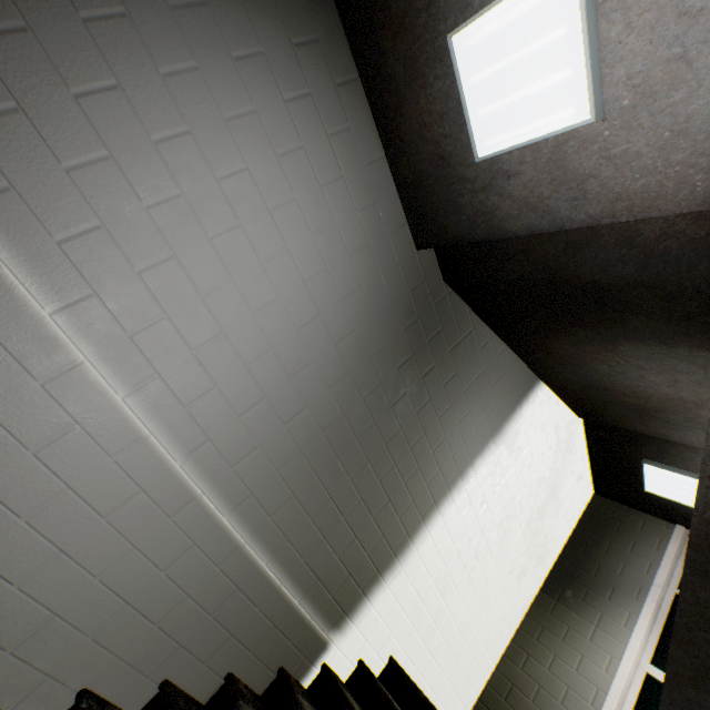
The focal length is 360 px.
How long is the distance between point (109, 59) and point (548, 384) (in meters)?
3.96

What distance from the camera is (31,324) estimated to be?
1.27 m

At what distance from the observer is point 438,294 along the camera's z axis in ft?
8.33

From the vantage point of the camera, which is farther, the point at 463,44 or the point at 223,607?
the point at 223,607

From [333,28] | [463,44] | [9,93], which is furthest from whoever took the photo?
[333,28]

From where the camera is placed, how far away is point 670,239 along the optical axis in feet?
4.89

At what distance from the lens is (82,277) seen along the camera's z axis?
1.34 m

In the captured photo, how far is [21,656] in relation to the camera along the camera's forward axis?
54.4 inches

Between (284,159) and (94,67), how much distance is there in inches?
29.8

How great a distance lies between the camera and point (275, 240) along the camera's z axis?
5.81 feet

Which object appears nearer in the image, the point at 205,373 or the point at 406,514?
the point at 205,373

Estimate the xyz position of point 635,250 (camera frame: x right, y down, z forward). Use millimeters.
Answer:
(1265, -474, 1604)

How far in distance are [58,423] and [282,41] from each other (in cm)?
193

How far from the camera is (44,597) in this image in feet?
4.60

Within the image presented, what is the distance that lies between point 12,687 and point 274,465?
4.12 feet

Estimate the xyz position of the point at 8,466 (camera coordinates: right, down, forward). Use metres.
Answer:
(-1.26, 0.40, 1.29)

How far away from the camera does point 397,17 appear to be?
1.62 metres

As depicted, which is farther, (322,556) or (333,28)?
(322,556)

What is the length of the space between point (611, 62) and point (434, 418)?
2112 mm

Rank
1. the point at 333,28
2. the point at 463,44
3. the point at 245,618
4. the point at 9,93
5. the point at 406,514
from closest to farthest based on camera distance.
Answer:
1. the point at 9,93
2. the point at 463,44
3. the point at 333,28
4. the point at 245,618
5. the point at 406,514

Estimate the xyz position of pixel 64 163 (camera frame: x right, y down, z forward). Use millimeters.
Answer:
(-1038, -685, 1271)

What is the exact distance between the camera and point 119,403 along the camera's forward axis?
4.81 ft

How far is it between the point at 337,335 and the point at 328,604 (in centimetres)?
174
